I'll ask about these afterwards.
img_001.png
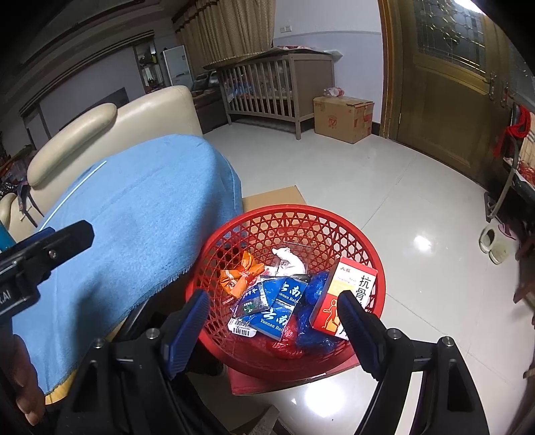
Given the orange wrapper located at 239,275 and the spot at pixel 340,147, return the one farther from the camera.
The spot at pixel 340,147.
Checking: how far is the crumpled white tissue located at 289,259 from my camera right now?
31.1cm.
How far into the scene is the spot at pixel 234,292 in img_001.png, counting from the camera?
28.9cm.
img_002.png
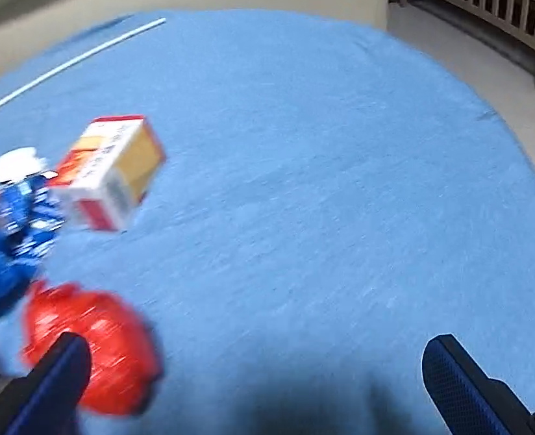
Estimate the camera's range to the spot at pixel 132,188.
26.6cm.
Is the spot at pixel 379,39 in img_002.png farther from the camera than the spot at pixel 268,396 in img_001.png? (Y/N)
N.
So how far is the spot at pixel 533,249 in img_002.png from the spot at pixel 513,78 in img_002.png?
176.4cm.
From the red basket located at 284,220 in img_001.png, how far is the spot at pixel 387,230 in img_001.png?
86.8cm.
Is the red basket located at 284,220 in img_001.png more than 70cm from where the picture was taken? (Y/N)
N.
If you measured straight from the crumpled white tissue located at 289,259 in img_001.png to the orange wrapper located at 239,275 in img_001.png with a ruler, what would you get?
7.9cm.
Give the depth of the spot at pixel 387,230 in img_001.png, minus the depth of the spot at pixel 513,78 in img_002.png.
-55.8cm.
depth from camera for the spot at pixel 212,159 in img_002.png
30.4cm.
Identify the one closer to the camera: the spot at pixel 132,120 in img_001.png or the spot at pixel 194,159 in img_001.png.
The spot at pixel 194,159 in img_001.png.
